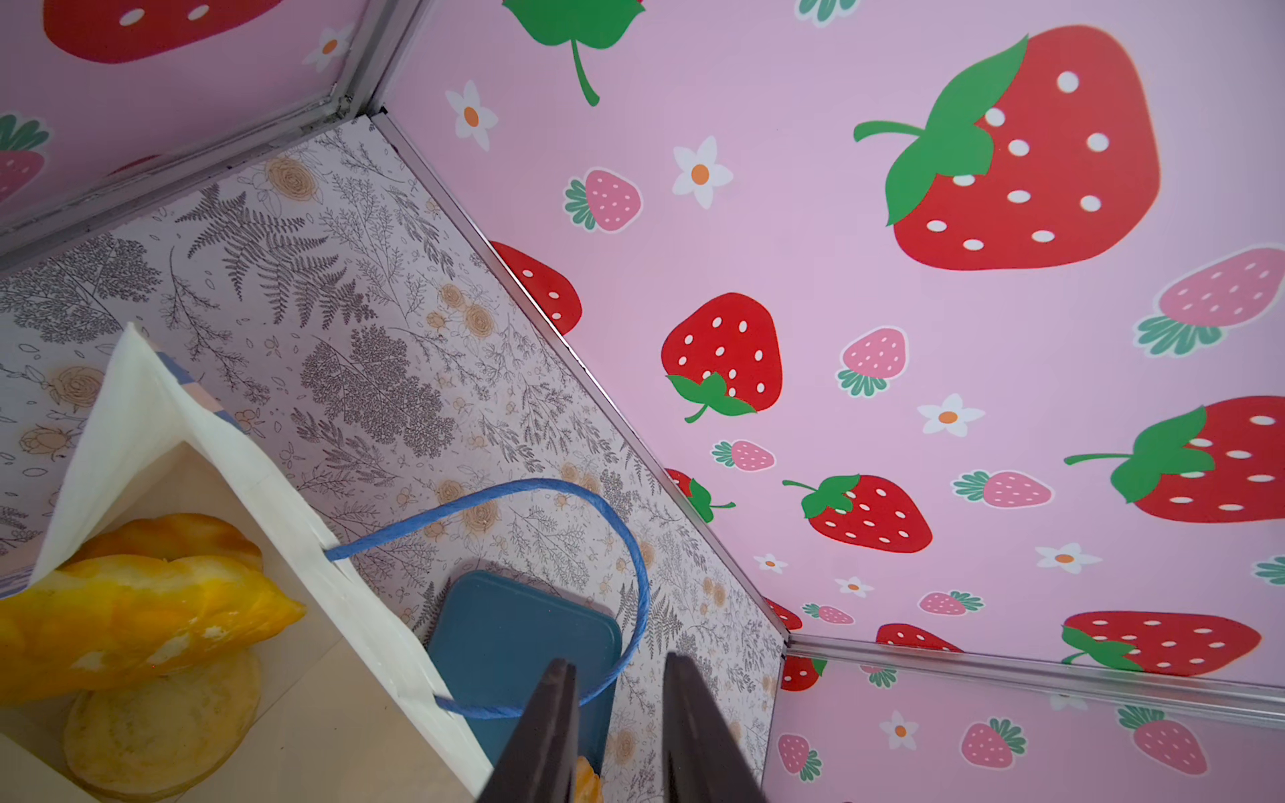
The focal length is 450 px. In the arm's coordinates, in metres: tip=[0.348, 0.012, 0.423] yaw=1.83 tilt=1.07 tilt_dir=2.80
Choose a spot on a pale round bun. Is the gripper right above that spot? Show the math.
Pale round bun: pixel (154, 734)
Where the gripper would land: (384, 631)
Offset right in the picture ≈ -0.048 m
Offset up in the picture ≈ -0.061 m
Picture right, in the arm's axes = (cos(yaw), sin(yaw)) = (cos(1.83), sin(1.83)) = (-0.256, 0.967)
Picture up, in the arm's axes = (-sin(yaw), cos(yaw)) = (-0.967, -0.256)
Move = offset right * picture right + offset up * picture up = -0.048 * (-0.256, 0.967) + (-0.061) * (-0.967, -0.256) = (0.071, -0.031) m
Goal = tip + move = (0.348, 0.012) + (0.071, -0.031) = (0.419, -0.019) m
Distance to move = sqrt(0.071^2 + (-0.031)^2) = 0.077 m
Lined up (within 0.02 m)? 0.077 >= 0.02, so no
